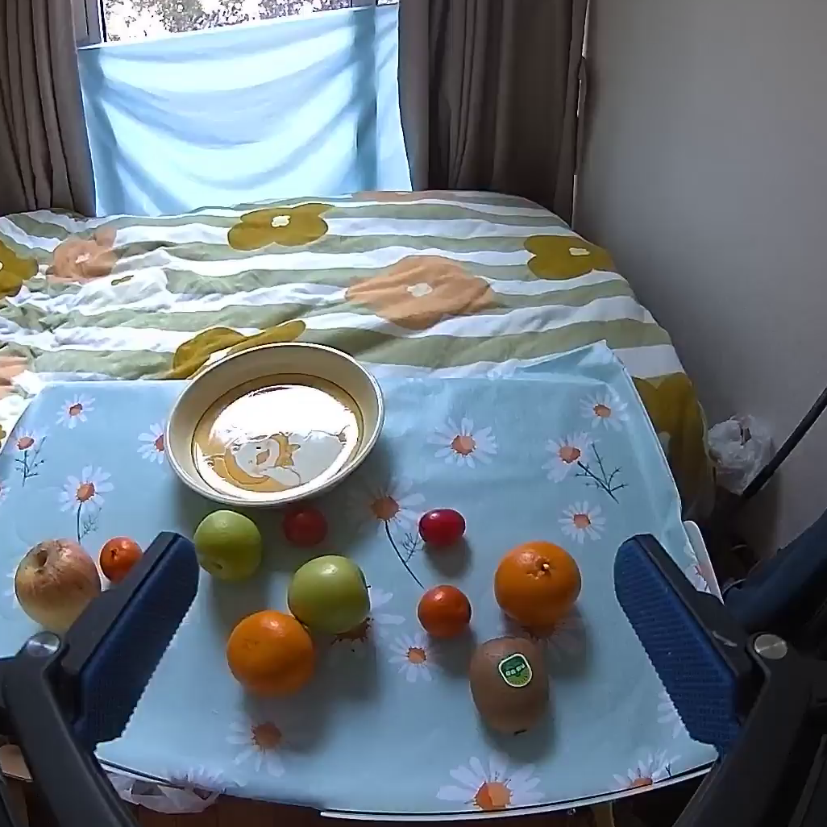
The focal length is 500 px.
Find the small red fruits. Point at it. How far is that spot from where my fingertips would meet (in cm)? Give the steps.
Where the fingertips would meet: pixel (406, 536), depth ≈ 12.9 cm
Small red fruits: pixel (442, 527), depth ≈ 35.8 cm
Ahead = object depth − fingertip depth = 35.8 − 12.9 = 22.9 cm
Right of the fingertips ≈ 2.9 cm
Down from the fingertips ≈ 5.8 cm
Distance = √(ahead² + right² + down²) = √(22.9² + 2.9² + 5.8²) = 23.8 cm
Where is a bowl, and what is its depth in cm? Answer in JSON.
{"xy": [275, 438], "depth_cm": 44.3}
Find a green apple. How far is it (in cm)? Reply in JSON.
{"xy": [327, 593], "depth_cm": 29.3}
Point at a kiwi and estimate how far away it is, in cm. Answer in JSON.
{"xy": [509, 684], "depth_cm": 25.5}
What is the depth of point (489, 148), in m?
1.426
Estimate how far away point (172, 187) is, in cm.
148.7
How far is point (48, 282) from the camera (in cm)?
105.3
